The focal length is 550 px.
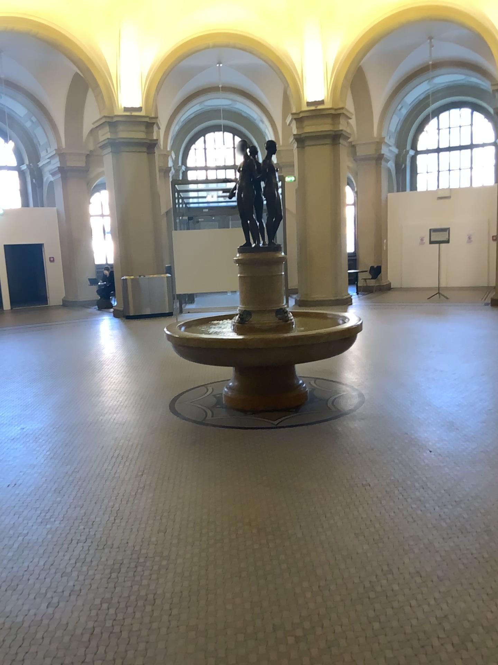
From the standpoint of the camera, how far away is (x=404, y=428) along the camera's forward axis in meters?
4.47

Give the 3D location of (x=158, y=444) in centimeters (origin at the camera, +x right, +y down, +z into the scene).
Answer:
(-71, 94, 435)

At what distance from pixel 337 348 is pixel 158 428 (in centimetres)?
172

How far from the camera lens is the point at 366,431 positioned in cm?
447

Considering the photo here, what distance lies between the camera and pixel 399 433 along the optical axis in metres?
4.36

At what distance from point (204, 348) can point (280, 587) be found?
2655mm

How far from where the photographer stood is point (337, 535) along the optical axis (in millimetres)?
2896

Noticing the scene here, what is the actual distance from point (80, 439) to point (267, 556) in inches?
92.0

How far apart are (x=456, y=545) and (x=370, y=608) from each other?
0.70m

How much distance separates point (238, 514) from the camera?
10.4ft

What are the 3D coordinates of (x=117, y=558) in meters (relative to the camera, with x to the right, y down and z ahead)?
(-0.66, 1.17, 2.77)

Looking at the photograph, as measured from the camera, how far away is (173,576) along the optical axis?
8.50ft

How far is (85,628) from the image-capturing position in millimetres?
2266

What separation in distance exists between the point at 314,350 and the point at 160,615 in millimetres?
2816

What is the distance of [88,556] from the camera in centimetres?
281

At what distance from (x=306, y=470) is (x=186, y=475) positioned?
815 mm

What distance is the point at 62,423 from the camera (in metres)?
4.92

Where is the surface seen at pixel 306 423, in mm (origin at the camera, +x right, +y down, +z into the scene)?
(501, 845, 4738)
